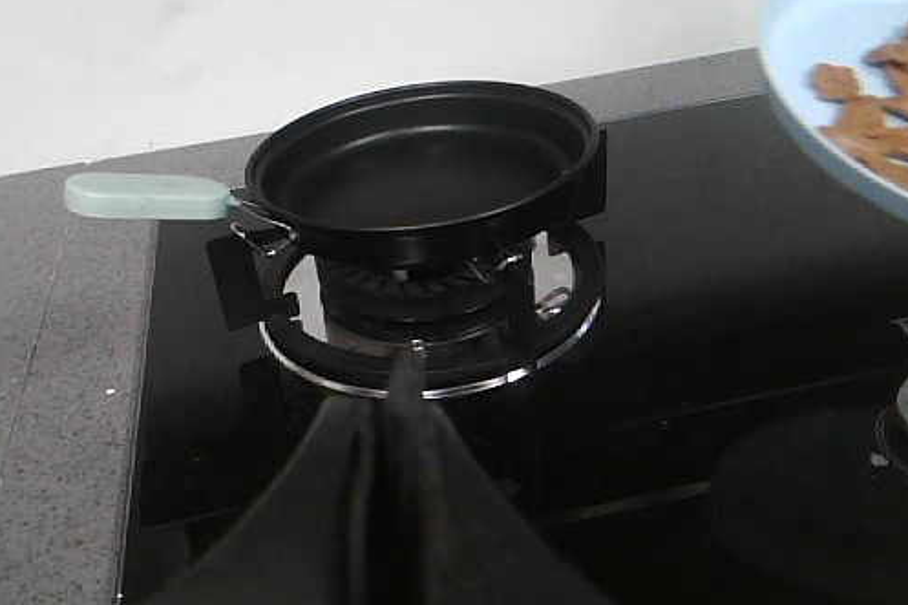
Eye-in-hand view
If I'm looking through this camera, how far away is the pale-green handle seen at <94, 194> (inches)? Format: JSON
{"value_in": 13.5}
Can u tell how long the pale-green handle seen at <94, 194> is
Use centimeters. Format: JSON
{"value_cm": 6.3}
